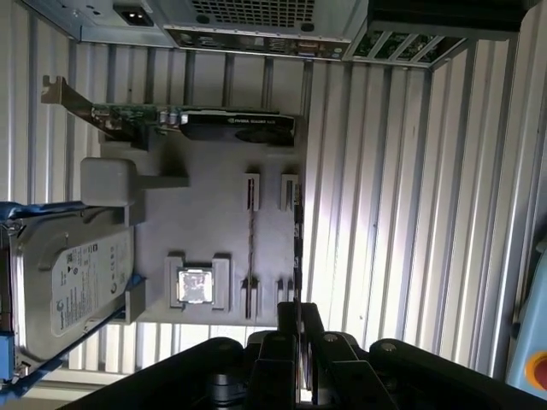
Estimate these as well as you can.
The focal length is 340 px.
### How much jaw opening does the processor chip at (194, 284) require in centimetres? Number only.
3.6

### Compare the upright expansion card at (197, 120) with the processor chip at (194, 284): which one is closer to the camera?
upright expansion card

### Quick check: how far is the slatted metal table at (385, 214) from the processor chip at (194, 284) in centimetres? Number only.
20.3

### Estimate how far from the lens the silver hard drive at (73, 286) is. Use centimetres. Number only.
24.3

### Find the distance between the slatted metal table at (385, 214) and the camera. Use centimetres. Number only.
34.3

